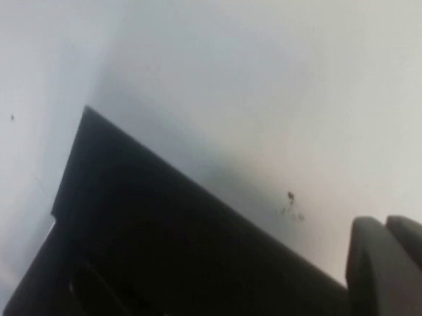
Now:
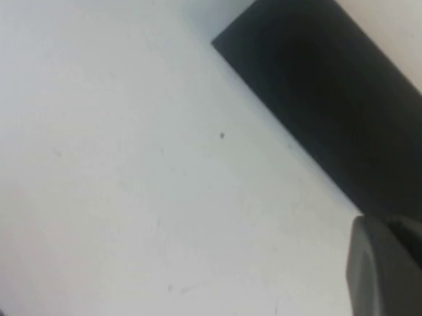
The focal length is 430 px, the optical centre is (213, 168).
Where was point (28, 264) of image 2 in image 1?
out of view
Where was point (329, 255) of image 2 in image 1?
out of view
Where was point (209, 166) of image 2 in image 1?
out of view
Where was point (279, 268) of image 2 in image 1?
out of view
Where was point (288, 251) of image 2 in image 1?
out of view
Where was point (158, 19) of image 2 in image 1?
out of view
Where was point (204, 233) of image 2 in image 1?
out of view
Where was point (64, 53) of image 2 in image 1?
out of view
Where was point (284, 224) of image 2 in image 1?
out of view
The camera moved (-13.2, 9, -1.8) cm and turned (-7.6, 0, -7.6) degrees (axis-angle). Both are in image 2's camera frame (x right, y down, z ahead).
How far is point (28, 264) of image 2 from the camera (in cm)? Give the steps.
Same point in image 1: out of view, so can't triangulate
Estimated depth ≈ 35.3 cm
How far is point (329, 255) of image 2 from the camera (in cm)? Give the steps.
Same point in image 1: out of view, so can't triangulate
Estimated depth ≈ 29.3 cm
